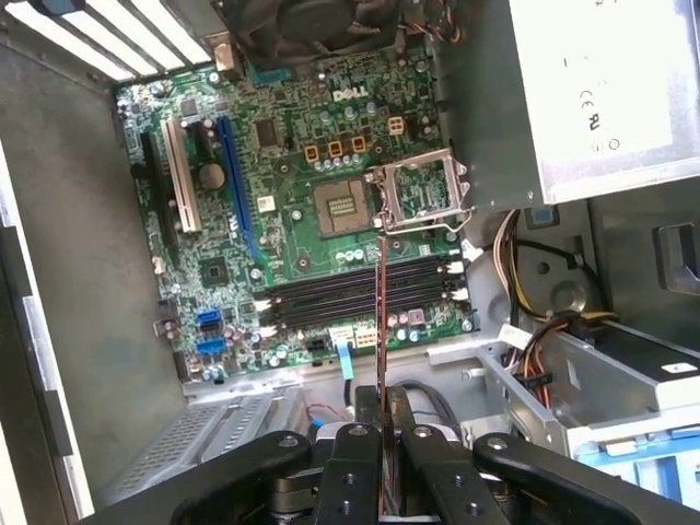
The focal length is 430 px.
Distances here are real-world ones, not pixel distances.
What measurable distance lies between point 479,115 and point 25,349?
26.9 centimetres

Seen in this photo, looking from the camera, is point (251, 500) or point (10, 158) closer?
point (251, 500)

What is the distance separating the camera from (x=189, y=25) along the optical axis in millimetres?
273

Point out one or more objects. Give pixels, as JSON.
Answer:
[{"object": "ram", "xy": [382, 317]}]

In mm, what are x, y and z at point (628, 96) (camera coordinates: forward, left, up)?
(191, -124, 76)

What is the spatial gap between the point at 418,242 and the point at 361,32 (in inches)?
6.06

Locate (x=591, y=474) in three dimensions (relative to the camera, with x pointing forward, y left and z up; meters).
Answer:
(0.093, -0.052, -0.045)

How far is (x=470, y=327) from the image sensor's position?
343 millimetres

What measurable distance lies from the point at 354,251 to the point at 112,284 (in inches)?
6.87

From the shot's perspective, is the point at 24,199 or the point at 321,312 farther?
the point at 321,312

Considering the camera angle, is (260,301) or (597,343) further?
(260,301)

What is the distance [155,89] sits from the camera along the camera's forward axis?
335 millimetres

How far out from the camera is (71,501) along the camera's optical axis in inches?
7.98

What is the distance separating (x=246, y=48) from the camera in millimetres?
248

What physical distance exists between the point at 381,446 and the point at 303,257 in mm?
241

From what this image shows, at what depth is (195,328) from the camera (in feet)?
1.147

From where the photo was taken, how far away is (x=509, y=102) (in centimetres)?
21.2

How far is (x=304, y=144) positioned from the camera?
336 millimetres
